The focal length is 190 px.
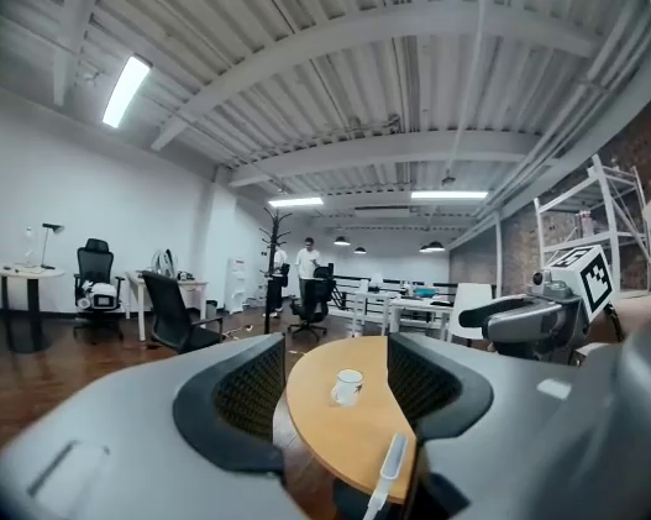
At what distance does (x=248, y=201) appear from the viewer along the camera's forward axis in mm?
4062

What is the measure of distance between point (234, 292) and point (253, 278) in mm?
983

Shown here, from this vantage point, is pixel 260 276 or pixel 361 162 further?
pixel 260 276

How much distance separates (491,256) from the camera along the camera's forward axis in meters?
3.207

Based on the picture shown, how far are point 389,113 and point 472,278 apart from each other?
412.3cm

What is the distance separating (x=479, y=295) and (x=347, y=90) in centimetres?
209.7

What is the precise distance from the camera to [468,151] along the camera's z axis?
1.605m

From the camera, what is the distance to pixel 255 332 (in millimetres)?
2678

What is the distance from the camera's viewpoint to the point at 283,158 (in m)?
2.714

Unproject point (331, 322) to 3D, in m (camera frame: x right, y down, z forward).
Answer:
(0.119, 1.273, 3.675)

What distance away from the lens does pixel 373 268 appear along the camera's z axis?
4.923 m

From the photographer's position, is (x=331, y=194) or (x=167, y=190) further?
(x=331, y=194)

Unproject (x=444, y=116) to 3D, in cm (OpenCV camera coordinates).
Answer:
(134.7, -161.6, 153.9)

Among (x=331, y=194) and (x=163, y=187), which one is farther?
(x=331, y=194)

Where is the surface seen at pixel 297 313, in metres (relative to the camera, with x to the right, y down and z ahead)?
(-0.424, 0.795, 2.731)

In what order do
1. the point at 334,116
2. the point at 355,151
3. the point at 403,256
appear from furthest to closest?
the point at 403,256
the point at 355,151
the point at 334,116

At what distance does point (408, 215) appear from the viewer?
4.078 metres

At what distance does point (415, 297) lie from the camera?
2.860m

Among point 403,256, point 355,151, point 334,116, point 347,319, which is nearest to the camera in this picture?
point 334,116

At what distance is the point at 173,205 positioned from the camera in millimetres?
2547

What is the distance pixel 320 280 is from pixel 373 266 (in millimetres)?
2714

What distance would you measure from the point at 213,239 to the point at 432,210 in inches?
186.19

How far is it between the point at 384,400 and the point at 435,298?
2.636 m
